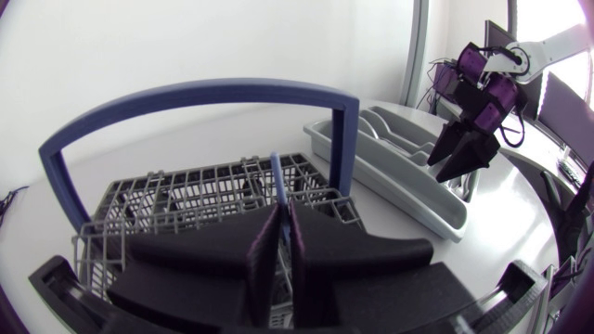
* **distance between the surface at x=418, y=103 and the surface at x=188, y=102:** 138.9 centimeters
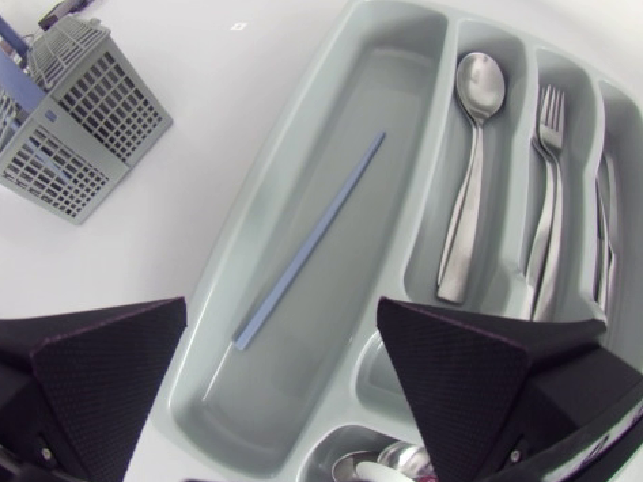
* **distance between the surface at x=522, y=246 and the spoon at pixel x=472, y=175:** 5.9 centimeters
